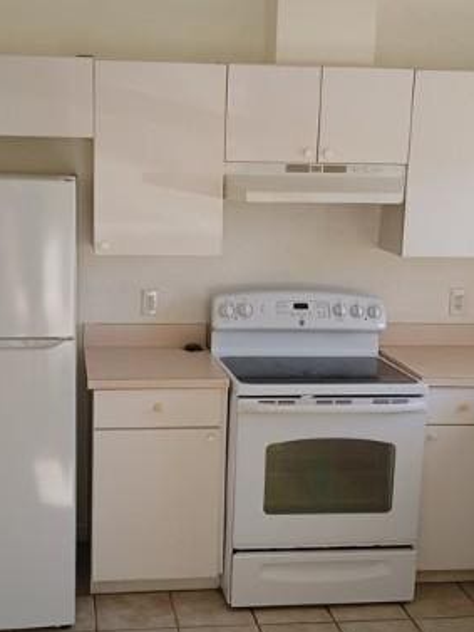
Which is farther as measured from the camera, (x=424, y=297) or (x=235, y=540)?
(x=424, y=297)

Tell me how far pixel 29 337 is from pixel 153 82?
103 centimetres

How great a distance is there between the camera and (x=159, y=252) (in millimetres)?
3453

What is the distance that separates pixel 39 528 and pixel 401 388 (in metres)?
1.40

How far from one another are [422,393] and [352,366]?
1.22 feet

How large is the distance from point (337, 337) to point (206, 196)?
2.83 feet

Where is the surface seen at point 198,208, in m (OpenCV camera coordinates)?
(-0.15, -0.40, 3.45)

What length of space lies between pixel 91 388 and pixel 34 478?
1.25 feet

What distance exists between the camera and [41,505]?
3175 mm

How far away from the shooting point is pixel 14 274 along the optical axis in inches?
119

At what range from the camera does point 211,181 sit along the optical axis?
3.44 meters

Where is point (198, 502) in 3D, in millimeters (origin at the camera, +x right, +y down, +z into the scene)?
(-147, 703, 3485)

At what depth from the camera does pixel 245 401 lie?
132 inches

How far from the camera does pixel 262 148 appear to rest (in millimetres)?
3434

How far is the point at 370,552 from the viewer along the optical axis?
139 inches

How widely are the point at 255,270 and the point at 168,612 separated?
4.63 ft

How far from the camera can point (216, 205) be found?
11.4ft

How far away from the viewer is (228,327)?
3.74 m

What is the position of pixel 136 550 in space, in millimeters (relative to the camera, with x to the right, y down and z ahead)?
(-382, 887, 3472)
